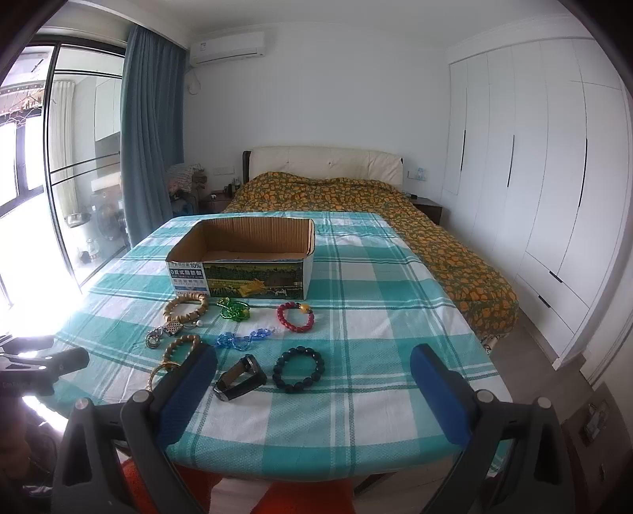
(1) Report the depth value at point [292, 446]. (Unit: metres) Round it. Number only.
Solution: 0.22
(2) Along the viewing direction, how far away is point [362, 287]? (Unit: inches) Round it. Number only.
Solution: 19
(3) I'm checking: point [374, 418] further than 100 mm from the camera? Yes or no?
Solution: Yes
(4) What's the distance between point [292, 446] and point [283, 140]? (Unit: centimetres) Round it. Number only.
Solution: 272
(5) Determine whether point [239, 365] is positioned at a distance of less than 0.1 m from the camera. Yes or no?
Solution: No
